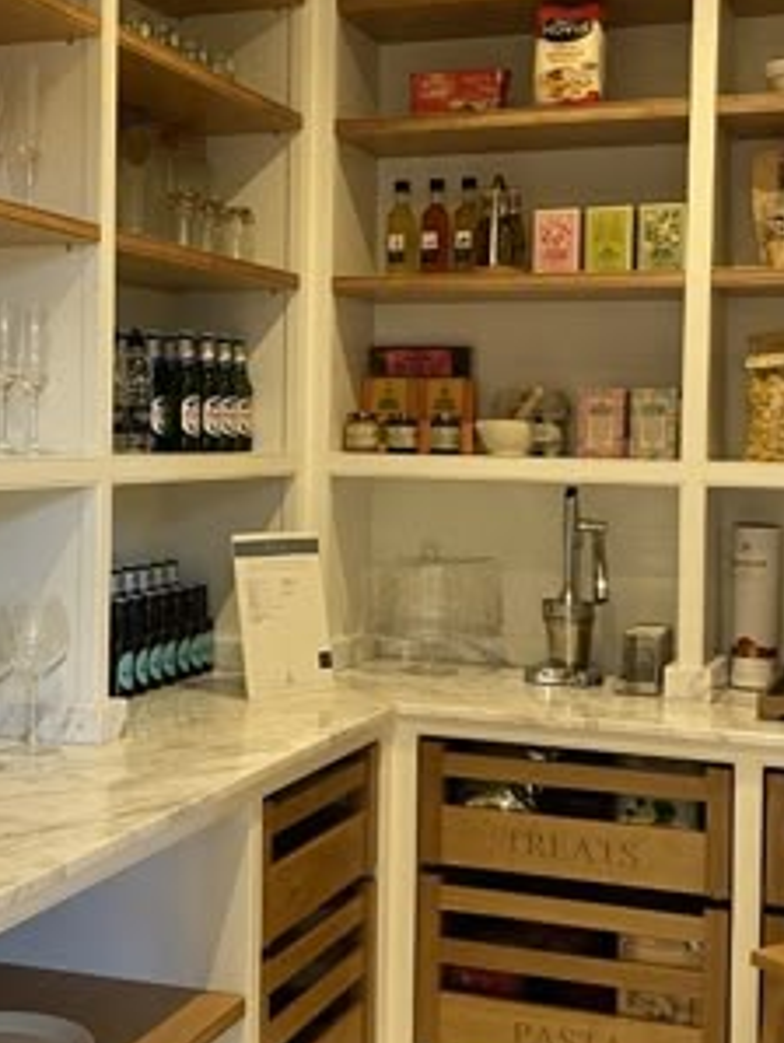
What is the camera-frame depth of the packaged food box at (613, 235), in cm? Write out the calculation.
Opposite edges: (609, 204), (609, 276)
Real size across the view ~ 14.7 cm
Apparent size = 276 - 204 = 72 px
Focal length ~ 1660 px
Distance = focal length * real size / apparent size = 1660 * 14.7 / 72 = 338.9 cm
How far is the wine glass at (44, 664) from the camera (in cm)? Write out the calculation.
Opposite edges: (44, 597), (35, 748)
Real size across the view ~ 24.3 cm
Apparent size = sqrt((44 - 35)**2 + (748 - 597)**2) = 151 px
Distance = focal length * real size / apparent size = 1660 * 24.3 / 151 = 267.1 cm
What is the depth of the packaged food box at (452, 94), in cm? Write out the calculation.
Opposite edges: (408, 92), (509, 89)
Real size across the view ~ 21.3 cm
Apparent size = sqrt((509 - 408)**2 + (92 - 89)**2) = 101 px
Distance = focal length * real size / apparent size = 1660 * 21.3 / 101 = 350.1 cm
